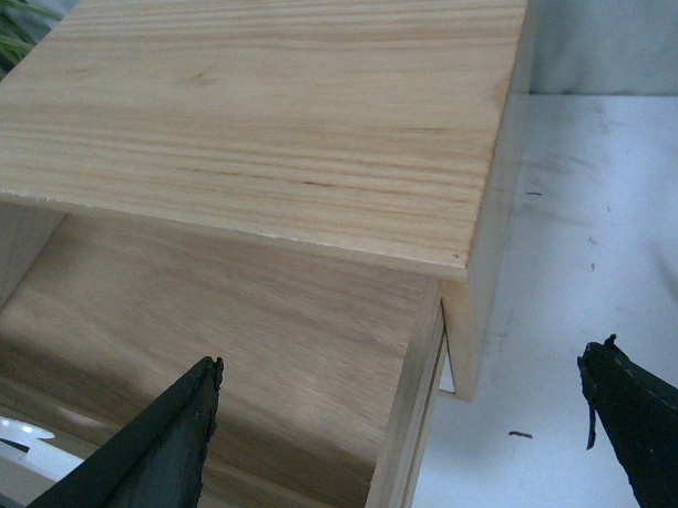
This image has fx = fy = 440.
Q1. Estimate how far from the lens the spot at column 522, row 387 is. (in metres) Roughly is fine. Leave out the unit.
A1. 0.33

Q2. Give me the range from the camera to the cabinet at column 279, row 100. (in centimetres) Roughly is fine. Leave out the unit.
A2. 23

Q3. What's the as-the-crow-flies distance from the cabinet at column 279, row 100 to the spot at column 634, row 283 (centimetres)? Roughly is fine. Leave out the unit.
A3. 31

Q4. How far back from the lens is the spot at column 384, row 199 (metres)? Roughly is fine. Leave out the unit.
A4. 0.18

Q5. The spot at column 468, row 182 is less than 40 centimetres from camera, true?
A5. yes

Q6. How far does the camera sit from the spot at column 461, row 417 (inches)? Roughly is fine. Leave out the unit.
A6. 13

